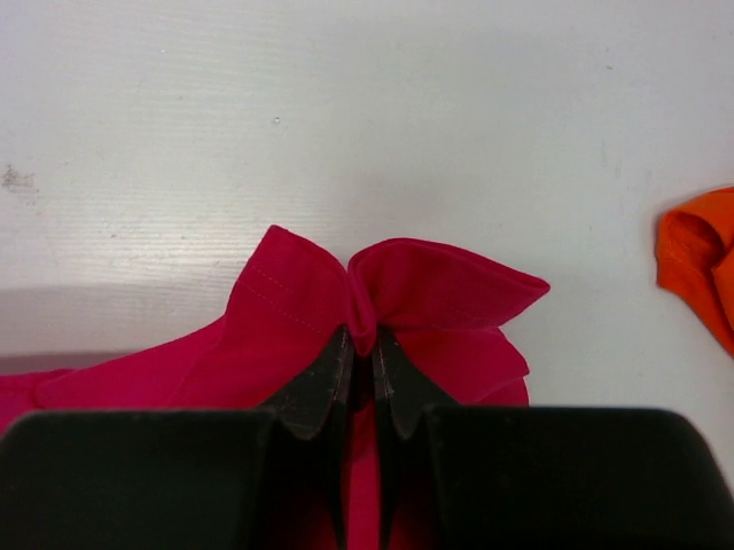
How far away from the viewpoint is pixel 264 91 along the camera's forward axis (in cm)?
25.5

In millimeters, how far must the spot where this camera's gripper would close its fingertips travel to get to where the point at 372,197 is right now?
131

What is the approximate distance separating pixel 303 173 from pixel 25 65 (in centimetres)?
15.6

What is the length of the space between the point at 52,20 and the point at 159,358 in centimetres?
19.0

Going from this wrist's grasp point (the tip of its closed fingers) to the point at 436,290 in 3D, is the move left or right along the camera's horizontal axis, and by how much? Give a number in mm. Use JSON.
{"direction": "right", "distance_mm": 25}

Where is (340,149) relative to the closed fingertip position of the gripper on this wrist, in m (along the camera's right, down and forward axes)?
(-0.013, -0.092, 0.112)

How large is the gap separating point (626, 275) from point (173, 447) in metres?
0.32

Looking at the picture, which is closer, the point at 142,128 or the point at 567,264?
the point at 142,128

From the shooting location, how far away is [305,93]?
0.26 metres

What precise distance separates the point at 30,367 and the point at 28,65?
16.0 cm

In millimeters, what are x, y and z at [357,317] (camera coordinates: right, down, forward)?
(-2, 14, 139)

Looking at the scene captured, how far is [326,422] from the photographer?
0.07 m

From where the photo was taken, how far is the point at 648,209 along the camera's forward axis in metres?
0.29

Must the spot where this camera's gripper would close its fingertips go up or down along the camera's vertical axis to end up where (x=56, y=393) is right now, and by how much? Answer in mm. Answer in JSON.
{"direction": "down", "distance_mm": 37}

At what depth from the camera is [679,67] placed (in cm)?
29.4

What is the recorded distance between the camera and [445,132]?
270mm

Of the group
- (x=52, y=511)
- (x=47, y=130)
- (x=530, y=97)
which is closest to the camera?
(x=52, y=511)

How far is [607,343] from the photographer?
0.29 metres

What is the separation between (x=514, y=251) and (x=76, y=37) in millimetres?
275

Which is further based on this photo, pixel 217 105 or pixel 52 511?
pixel 217 105

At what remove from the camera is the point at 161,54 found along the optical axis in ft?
0.81

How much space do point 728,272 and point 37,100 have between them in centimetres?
40.9

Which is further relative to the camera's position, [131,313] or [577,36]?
[577,36]

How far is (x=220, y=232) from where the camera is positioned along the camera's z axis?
25.1cm

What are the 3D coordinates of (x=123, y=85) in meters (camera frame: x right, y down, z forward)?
(-0.131, -0.103, 0.244)

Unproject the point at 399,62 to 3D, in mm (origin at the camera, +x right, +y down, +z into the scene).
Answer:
(22, -125, 267)

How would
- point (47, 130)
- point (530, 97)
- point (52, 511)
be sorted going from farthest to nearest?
point (530, 97) → point (47, 130) → point (52, 511)
